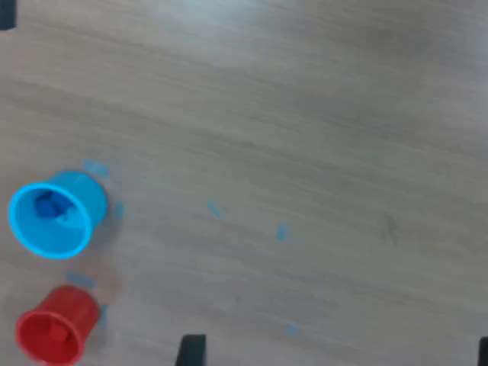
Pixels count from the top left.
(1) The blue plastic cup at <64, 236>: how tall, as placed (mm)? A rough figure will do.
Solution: About 72 millimetres
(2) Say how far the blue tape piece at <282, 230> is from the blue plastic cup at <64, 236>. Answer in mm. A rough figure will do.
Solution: About 283 millimetres
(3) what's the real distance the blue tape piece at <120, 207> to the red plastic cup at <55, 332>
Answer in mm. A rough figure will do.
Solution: About 215 millimetres
